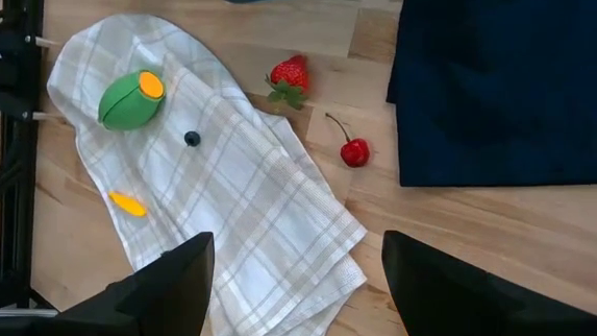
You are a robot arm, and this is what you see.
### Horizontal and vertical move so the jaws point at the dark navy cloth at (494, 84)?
0.14 m right, then 0.04 m up

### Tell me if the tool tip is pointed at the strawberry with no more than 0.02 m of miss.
no

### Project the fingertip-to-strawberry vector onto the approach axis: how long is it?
0.19 m

